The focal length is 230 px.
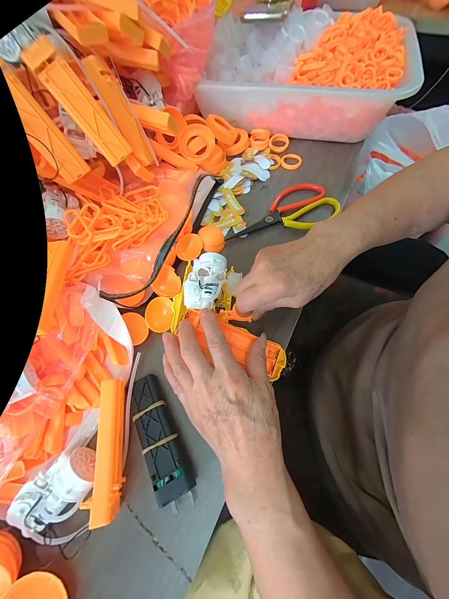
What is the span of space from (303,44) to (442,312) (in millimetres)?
502

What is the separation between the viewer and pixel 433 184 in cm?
23.5

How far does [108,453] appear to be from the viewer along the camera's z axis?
0.20 m

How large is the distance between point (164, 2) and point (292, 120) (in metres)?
0.23

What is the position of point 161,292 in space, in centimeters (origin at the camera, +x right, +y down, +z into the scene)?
(-7.9, -0.8, 28.3)

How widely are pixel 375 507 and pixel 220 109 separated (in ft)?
1.92

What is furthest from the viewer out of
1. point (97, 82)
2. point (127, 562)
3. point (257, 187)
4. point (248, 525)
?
point (257, 187)

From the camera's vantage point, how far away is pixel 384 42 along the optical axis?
0.35m

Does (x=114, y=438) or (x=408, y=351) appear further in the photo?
(x=114, y=438)

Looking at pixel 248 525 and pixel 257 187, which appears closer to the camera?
pixel 248 525

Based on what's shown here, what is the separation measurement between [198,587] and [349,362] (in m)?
0.27

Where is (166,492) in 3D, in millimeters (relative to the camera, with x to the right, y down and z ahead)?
(-49, 163, 193)

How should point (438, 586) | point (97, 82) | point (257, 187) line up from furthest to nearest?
point (257, 187)
point (97, 82)
point (438, 586)

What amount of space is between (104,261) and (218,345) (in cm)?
17.7

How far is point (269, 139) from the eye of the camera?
0.42 meters

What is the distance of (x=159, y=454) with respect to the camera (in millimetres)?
207

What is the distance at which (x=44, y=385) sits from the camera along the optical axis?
0.737 ft

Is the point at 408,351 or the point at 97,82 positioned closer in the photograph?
the point at 408,351

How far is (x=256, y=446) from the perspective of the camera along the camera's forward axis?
0.18 meters

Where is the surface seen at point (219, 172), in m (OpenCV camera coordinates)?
(-0.009, -0.218, 0.391)

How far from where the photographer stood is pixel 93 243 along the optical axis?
26.5 cm

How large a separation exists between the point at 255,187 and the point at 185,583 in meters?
0.47

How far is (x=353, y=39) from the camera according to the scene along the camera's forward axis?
362mm
